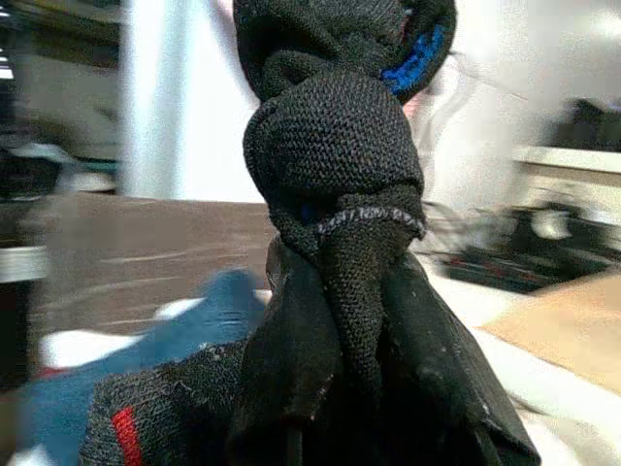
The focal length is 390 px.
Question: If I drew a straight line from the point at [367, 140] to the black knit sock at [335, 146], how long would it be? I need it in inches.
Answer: 0.2

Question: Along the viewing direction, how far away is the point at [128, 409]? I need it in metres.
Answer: 0.087

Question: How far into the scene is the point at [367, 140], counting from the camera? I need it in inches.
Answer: 2.8

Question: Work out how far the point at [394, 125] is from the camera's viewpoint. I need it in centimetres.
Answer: 7.5

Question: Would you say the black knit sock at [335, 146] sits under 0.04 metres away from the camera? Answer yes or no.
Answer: No

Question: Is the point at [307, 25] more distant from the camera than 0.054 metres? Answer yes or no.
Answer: Yes

